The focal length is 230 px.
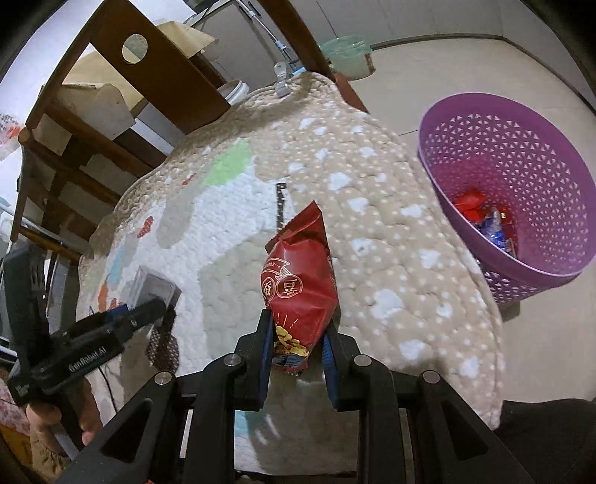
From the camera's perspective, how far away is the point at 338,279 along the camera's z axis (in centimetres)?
13.5

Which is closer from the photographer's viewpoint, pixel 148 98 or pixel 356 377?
pixel 356 377

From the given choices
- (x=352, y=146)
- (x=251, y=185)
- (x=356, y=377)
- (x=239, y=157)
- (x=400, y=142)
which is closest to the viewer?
(x=356, y=377)

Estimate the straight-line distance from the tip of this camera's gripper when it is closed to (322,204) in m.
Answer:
0.083

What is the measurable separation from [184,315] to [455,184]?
14.76 inches

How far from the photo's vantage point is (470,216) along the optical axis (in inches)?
10.04

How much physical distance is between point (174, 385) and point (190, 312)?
14.0 centimetres

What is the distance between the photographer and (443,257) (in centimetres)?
10.5

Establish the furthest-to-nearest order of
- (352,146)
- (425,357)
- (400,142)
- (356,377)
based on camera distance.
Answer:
1. (352,146)
2. (400,142)
3. (425,357)
4. (356,377)

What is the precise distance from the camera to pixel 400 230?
12.3 centimetres

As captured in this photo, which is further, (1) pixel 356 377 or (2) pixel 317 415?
(2) pixel 317 415

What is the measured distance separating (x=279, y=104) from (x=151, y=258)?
273 millimetres

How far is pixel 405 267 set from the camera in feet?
0.377

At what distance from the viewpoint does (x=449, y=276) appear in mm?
101

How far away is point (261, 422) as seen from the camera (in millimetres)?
124

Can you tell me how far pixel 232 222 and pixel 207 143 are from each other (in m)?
0.197

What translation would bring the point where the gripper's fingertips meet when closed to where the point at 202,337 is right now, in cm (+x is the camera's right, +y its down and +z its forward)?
(-7.6, 3.0, 4.1)

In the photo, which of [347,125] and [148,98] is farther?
[148,98]

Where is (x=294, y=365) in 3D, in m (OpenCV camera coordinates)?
(0.000, 0.056, 0.109)

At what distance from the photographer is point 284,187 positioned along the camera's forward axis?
0.188m

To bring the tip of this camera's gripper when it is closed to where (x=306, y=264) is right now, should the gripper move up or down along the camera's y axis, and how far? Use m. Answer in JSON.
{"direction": "up", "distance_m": 0.033}

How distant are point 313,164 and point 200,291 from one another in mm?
148

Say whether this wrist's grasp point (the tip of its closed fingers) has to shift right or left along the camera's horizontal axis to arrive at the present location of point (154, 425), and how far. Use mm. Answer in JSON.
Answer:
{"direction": "left", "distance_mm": 39}

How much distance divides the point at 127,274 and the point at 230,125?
0.924 feet

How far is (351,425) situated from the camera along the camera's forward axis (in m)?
0.100

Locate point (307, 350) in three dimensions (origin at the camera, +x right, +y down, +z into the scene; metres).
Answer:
(0.006, 0.044, 0.100)

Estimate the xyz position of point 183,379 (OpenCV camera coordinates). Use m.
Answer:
(-0.039, 0.044, 0.066)
